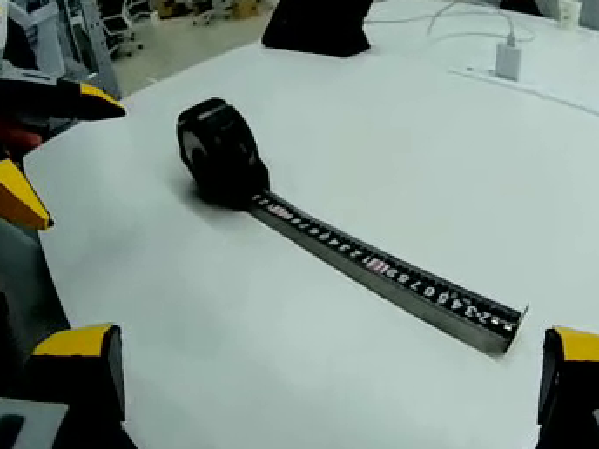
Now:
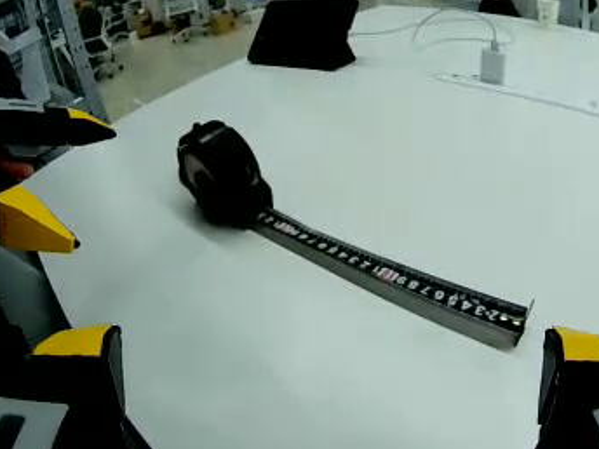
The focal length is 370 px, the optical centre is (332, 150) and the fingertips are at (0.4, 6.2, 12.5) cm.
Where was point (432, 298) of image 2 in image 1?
[422, 294]
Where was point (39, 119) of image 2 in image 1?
[51, 91]
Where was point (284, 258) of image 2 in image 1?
[276, 242]
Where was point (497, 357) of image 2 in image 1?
[485, 361]
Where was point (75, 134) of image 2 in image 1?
[85, 110]
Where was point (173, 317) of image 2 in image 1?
[160, 296]
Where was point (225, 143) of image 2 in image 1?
[223, 121]
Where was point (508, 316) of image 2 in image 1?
[500, 320]
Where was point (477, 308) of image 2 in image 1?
[468, 309]
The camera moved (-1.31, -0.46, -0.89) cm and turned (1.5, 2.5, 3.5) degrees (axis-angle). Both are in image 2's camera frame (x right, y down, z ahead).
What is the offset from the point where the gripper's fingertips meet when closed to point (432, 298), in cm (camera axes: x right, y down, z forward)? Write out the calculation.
Match in image 1: (422, 294)
Lens distortion: too large to triangulate
Estimated depth ≈ 22.4 cm
Right of the camera ≈ 6.6 cm
Down from the camera ≈ 9.8 cm
Offset = (right, down, depth) − fingertips = (6.6, 9.8, 22.4) − (0.4, 6.2, 12.5) = (6.2, 3.6, 9.9) cm
Between the fingers? no
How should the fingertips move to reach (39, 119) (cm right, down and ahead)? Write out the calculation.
Match in image 1: (51, 91)
Lens distortion: too large to triangulate
Estimated depth ≈ 20.6 cm
Right of the camera ≈ -21.4 cm
Down from the camera ≈ -2.3 cm
Offset = (right, down, depth) − fingertips = (-21.4, -2.3, 20.6) − (0.4, 6.2, 12.5) = (-21.8, -8.5, 8.1) cm
Between the fingers? no
